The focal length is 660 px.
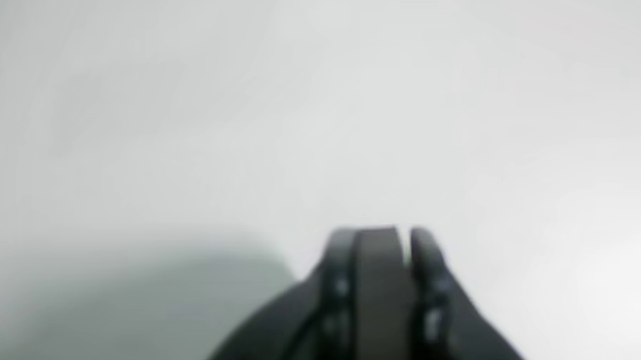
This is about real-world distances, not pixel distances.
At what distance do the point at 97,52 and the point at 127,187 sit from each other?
3.0 cm

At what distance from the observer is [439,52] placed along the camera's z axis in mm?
162

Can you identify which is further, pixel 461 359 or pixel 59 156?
pixel 59 156

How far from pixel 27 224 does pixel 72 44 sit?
1.59 inches

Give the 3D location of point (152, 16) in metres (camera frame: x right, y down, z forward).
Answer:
(-0.037, -0.035, 0.156)

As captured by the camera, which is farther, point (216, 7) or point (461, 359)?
point (216, 7)

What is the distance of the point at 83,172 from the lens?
147 millimetres

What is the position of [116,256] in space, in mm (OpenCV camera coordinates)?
(-43, 17, 144)

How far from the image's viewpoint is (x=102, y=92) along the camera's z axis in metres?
0.151

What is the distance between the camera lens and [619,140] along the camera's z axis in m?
0.163

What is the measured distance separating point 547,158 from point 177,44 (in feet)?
0.296

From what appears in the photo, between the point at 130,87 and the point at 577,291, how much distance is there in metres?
0.113

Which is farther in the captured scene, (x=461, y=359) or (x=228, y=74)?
(x=228, y=74)

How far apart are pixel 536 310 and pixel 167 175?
3.57 inches

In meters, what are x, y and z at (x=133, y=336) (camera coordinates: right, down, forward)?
(-0.040, 0.034, 0.141)

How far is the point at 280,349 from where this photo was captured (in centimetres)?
8.7

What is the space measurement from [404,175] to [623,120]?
2.31 inches

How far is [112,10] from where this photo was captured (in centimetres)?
15.6

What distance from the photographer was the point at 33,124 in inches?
5.84

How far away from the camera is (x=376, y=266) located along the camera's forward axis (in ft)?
0.344

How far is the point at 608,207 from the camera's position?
6.25 inches
